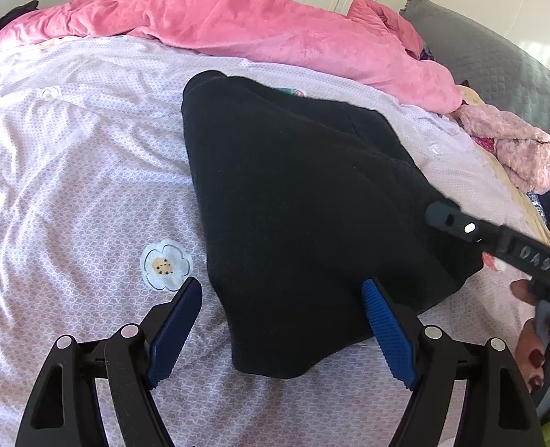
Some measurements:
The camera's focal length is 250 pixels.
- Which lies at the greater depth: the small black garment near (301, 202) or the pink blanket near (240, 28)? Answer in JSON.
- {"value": "pink blanket"}
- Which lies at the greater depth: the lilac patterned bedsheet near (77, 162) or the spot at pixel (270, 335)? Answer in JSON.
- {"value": "lilac patterned bedsheet near (77, 162)"}
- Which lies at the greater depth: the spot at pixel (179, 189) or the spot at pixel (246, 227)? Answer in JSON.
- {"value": "spot at pixel (179, 189)"}
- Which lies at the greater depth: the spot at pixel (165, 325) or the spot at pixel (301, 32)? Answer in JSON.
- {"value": "spot at pixel (301, 32)"}
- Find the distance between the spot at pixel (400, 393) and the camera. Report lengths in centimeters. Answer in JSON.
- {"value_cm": 11.9}
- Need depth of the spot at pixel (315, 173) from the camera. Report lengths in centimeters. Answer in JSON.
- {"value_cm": 13.4}
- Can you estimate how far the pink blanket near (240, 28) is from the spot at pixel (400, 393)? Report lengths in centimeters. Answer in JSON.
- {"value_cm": 47.2}
